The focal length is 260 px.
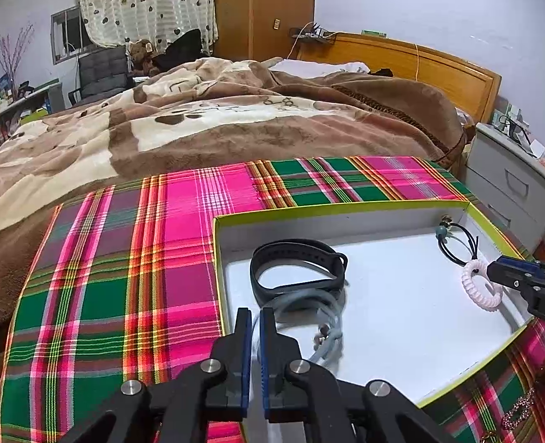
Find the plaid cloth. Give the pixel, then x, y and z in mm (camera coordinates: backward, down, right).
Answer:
(115,270), at (-173, 36, -124)

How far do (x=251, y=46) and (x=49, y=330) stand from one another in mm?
1982

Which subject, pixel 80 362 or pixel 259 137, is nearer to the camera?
pixel 80 362

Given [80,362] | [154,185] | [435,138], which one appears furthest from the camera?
[435,138]

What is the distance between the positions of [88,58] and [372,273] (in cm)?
254.4

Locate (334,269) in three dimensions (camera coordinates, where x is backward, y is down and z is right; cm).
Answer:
(-17.7, 3.3, 4.4)

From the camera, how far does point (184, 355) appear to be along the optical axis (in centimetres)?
12.9

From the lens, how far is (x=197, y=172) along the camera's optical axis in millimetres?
296

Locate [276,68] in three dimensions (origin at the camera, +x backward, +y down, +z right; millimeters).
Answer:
(-1468, -1007, 36)

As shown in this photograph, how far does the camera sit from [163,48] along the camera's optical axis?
182.9cm

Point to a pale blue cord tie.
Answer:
[324, 316]

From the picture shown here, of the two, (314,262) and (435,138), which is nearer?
(314,262)

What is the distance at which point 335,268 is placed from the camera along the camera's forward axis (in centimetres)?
17.6

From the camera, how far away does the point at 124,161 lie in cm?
44.2

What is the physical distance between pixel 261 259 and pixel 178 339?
0.08 metres

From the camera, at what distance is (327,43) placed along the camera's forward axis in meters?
1.48

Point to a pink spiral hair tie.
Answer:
(468, 282)

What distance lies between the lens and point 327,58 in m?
1.54

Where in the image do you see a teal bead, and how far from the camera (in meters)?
(441,231), 0.222 meters

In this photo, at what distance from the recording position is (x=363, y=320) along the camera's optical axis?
0.15 m

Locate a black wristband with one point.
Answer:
(295,270)

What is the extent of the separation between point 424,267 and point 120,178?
477 millimetres

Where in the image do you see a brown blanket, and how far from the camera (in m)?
(220, 123), 0.592 m
